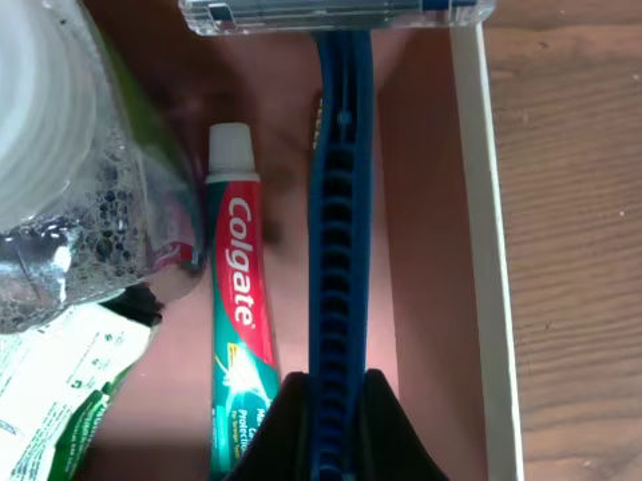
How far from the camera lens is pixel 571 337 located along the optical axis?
198 mm

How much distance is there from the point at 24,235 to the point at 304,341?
0.123 meters

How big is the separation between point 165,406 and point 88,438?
28 mm

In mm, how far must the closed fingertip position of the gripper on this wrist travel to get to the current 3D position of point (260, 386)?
78

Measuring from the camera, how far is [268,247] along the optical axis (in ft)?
0.602

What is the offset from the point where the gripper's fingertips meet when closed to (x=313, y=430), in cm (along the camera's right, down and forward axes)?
(-0.1, 0.1, -1.7)

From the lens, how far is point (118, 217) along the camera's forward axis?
0.281 feet

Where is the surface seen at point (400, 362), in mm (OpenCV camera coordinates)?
(34, 52, 184)

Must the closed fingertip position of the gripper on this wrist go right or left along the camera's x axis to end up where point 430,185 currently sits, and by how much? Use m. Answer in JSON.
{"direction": "right", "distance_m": 0.035}

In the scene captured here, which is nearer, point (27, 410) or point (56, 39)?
point (56, 39)

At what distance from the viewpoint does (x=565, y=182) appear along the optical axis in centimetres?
20.1

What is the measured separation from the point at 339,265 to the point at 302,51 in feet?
0.468

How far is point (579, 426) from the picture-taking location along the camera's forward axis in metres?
0.196

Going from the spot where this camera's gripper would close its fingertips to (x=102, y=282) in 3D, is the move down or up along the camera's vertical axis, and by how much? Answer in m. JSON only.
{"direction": "up", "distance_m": 0.026}

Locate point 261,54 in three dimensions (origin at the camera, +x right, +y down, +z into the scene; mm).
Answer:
(-26, -80, 186)

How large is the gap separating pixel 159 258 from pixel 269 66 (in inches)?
4.71

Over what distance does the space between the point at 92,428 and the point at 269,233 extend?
0.099 m

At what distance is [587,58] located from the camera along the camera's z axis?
20.6cm

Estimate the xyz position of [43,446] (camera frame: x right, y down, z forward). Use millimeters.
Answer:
(-92, 68, 142)

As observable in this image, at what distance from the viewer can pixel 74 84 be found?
7.0 centimetres

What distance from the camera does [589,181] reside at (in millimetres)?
203

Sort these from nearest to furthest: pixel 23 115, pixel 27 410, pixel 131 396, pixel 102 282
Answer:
1. pixel 23 115
2. pixel 102 282
3. pixel 27 410
4. pixel 131 396

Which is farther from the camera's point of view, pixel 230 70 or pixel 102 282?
pixel 230 70

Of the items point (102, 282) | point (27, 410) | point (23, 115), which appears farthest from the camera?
point (27, 410)

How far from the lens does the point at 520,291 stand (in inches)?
7.73

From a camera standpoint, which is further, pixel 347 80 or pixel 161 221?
pixel 161 221
